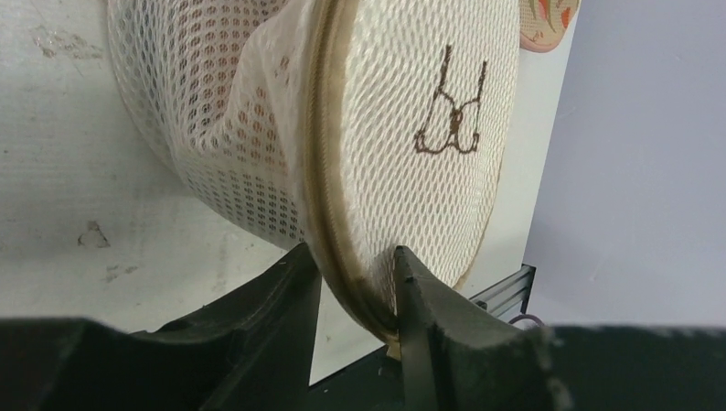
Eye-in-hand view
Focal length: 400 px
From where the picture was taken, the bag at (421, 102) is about 12.9 centimeters away.
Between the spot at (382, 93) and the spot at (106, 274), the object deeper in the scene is the spot at (106, 274).
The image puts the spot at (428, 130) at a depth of 13.5 centimeters.
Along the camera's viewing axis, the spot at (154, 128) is 17.9 centimeters out.
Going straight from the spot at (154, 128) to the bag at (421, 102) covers 12.4 centimeters.
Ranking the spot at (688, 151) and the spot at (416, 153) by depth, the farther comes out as the spot at (688, 151).
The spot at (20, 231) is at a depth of 15.6 centimeters.
